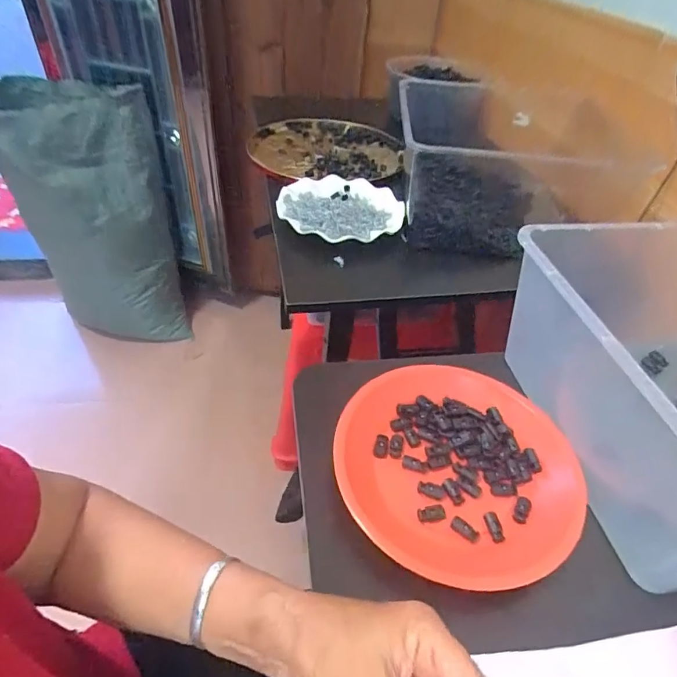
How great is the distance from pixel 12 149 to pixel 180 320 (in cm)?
68.9

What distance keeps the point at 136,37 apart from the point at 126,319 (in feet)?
2.674

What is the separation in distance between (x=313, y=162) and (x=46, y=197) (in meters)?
0.837

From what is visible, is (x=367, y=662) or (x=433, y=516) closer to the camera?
(x=367, y=662)

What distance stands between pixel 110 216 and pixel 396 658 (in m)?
1.376

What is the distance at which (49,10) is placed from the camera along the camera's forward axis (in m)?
1.052

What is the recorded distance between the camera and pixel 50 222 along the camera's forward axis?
127.9cm

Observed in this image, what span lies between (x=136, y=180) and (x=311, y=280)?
888 millimetres

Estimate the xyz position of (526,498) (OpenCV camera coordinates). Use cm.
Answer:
(15.3, 13.0, 36.6)

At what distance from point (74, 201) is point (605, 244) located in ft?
4.203

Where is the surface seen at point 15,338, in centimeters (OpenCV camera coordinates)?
(-116.9, -0.1, 162.5)

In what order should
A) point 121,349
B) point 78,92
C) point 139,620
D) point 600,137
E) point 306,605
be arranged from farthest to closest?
point 121,349 → point 78,92 → point 600,137 → point 139,620 → point 306,605

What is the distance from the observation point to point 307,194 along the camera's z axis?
27.18 inches

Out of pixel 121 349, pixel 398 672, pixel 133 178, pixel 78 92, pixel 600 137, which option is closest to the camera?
pixel 398 672

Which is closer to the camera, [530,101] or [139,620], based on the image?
[139,620]

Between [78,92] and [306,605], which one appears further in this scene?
[78,92]

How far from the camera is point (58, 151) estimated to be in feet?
3.738

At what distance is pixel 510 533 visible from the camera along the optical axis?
1.127 feet

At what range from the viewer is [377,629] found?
23.9 centimetres

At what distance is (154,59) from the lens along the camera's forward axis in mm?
1067

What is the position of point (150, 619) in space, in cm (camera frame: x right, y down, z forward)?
(-12.6, 18.8, 30.0)

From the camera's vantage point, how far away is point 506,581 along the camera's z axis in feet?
0.976

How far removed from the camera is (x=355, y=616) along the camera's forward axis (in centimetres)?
24.6
